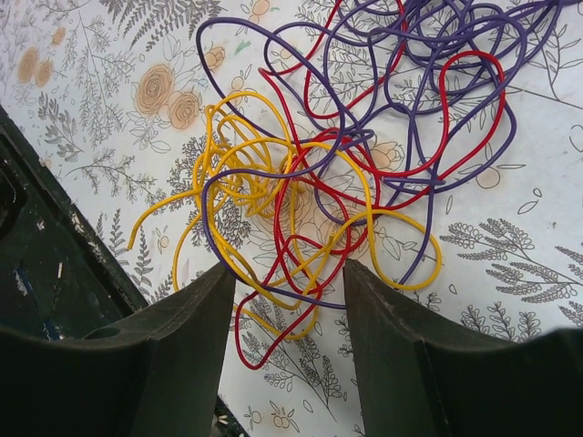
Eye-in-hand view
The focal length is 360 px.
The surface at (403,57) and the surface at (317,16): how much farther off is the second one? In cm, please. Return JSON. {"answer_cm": 2.8}
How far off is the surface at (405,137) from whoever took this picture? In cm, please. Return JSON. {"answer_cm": 16.7}
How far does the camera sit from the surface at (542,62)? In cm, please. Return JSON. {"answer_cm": 14.5}
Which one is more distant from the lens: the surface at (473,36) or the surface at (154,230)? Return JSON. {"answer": "surface at (154,230)"}
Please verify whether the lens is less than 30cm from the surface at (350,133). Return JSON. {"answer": true}
